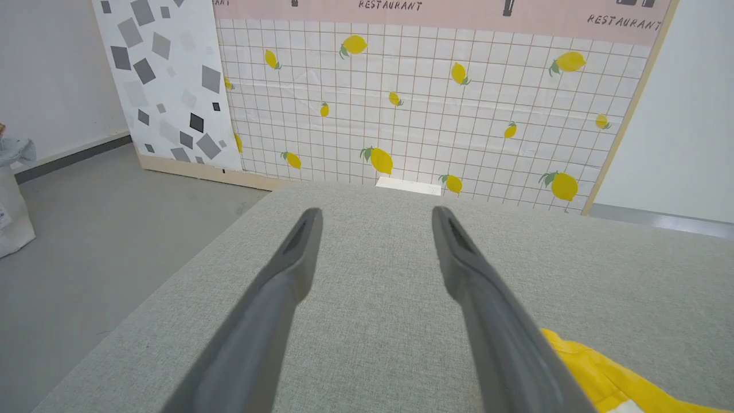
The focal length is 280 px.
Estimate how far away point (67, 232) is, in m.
0.881
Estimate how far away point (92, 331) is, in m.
0.600
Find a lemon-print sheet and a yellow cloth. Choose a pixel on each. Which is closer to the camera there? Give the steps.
Lemon-print sheet: at (480, 112), depth: about 81.1 cm
Yellow cloth: at (615, 389), depth: about 17.1 cm
Compare the depths: 17.1 < 81.1
Closer to the camera: yellow cloth
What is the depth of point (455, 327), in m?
0.233
